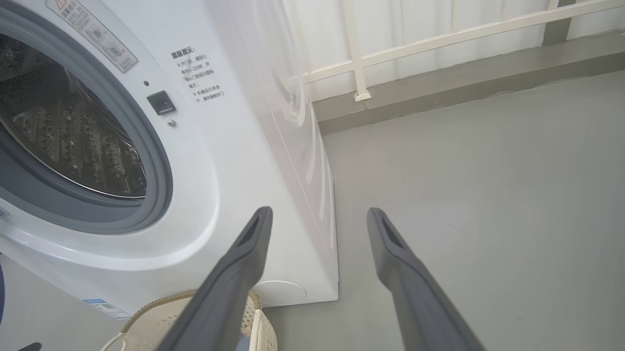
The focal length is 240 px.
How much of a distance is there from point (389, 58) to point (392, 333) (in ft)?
3.384

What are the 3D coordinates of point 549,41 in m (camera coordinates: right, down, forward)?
(1.066, -0.688, 1.004)

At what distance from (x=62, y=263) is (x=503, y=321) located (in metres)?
0.790

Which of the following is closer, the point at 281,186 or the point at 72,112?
the point at 281,186

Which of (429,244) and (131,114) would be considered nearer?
(131,114)

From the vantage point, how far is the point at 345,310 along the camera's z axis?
0.487 metres

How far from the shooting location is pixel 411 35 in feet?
3.213

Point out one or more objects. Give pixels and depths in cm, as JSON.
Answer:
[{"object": "railing", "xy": [355, 63], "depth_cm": 102.6}]

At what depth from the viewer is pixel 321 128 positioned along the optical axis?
3.520ft

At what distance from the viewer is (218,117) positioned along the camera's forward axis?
0.236 m

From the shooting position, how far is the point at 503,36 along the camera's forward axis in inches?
40.24

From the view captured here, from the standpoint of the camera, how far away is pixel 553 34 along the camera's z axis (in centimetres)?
98.0

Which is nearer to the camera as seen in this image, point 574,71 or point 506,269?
point 506,269

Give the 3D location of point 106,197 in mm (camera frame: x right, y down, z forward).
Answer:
(-378, 6, 437)

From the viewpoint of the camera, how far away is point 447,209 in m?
0.600

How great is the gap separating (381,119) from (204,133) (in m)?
0.927

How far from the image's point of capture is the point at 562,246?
0.450 m

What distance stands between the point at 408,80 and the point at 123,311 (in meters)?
1.351
